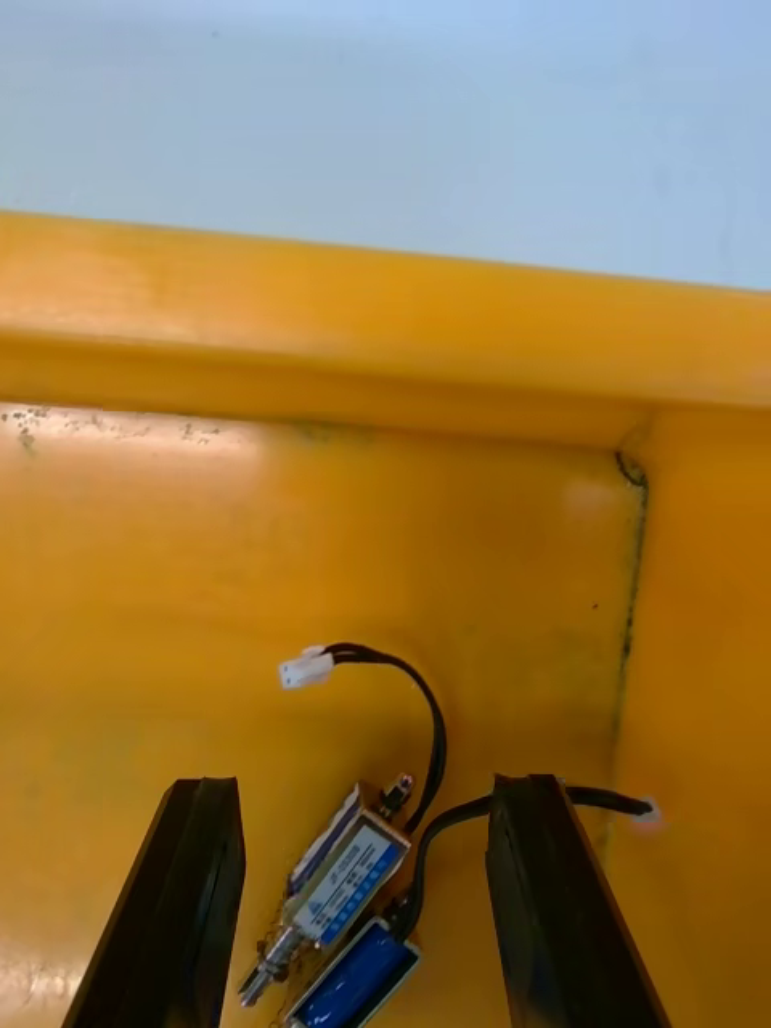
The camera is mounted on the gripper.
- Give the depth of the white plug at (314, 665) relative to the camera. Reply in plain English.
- From the lens, the white plug at (314, 665) is about 147 mm away.
